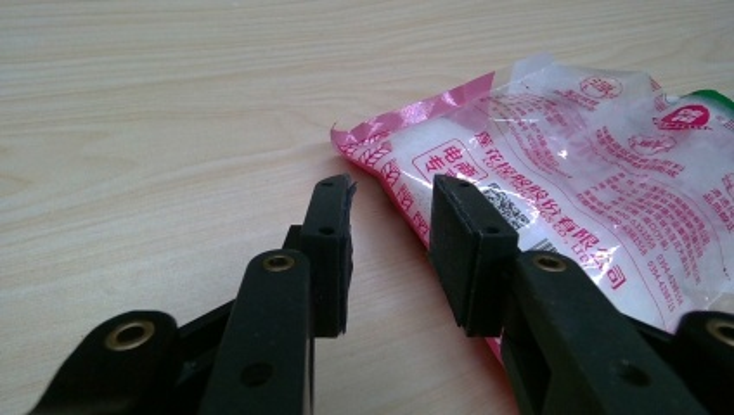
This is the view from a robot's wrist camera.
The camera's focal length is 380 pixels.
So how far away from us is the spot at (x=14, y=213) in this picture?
Depth: 15.4 cm.
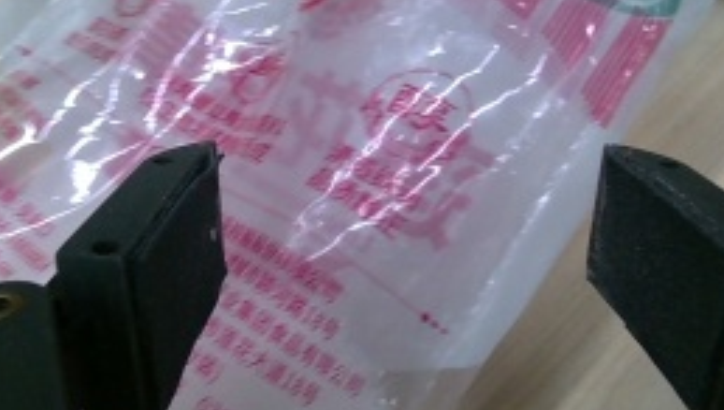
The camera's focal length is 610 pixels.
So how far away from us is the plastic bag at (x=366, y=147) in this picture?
Depth: 11.0 cm.
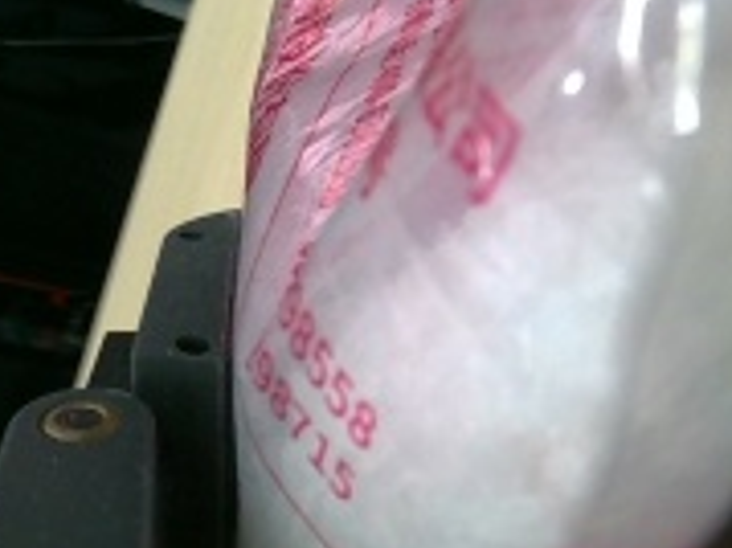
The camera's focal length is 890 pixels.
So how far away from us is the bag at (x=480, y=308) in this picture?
Depth: 6.1 cm.
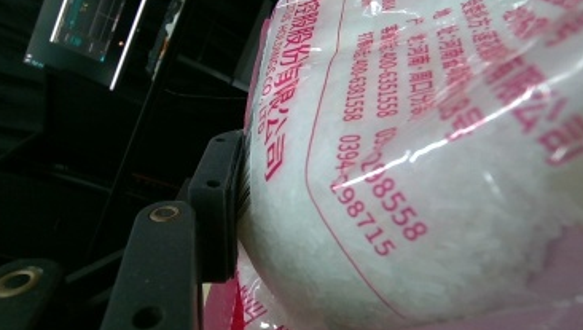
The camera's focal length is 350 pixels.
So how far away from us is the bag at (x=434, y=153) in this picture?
Depth: 6.2 cm.
